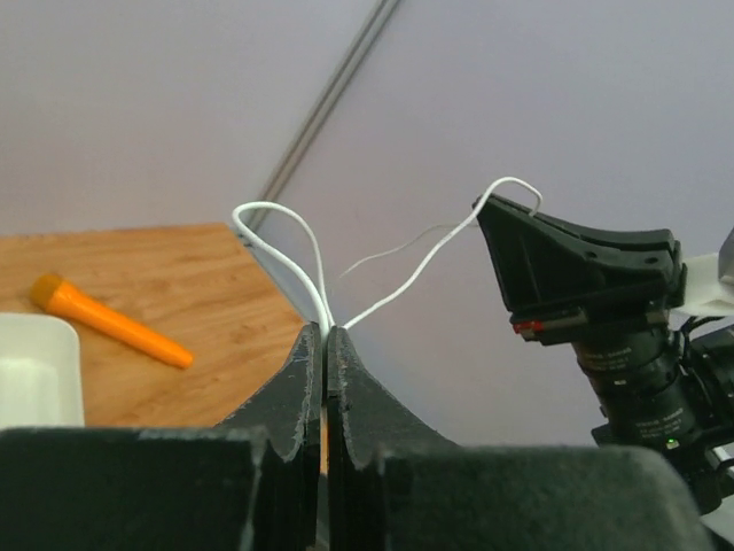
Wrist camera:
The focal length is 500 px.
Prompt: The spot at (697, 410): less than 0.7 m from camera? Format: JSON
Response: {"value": true}

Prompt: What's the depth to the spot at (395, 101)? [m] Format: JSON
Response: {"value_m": 0.905}

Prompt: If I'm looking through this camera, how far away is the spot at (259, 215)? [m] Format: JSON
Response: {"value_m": 1.086}

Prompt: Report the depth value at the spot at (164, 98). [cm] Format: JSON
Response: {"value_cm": 71.2}

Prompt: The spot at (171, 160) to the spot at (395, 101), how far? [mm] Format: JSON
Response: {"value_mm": 408}

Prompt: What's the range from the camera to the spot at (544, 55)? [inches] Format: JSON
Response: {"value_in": 30.4}

